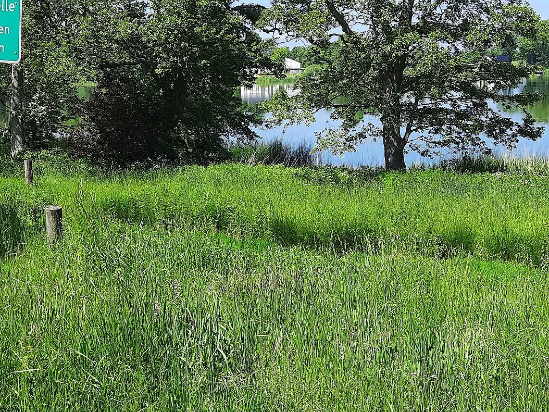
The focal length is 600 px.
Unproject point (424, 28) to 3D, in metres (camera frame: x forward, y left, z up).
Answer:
(15.86, -4.16, 4.90)

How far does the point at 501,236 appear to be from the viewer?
9.79m

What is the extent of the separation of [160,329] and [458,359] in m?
2.35

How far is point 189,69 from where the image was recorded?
19.4m

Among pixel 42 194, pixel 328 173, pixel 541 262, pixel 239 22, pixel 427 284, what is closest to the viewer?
pixel 427 284

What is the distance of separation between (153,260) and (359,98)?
10.8 metres

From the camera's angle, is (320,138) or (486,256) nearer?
(486,256)

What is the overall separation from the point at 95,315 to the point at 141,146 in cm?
1484

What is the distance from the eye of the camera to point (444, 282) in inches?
271

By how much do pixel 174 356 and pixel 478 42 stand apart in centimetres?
1265

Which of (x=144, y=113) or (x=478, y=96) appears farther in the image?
(x=144, y=113)

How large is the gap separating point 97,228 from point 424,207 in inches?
241

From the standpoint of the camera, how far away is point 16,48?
12.1ft

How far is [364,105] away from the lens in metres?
16.1

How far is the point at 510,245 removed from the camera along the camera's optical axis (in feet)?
31.9

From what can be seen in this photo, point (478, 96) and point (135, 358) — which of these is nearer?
point (135, 358)

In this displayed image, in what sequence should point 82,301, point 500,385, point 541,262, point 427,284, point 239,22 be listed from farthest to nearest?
point 239,22
point 541,262
point 427,284
point 82,301
point 500,385

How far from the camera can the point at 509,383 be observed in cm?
423

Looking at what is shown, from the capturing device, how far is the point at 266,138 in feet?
103

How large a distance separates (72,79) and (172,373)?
15.9m

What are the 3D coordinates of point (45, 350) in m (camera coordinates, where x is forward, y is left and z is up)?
(4.85, 1.70, -1.07)

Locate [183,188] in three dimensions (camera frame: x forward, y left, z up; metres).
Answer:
(13.35, 1.96, 0.41)

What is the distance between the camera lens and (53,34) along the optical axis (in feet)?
61.5
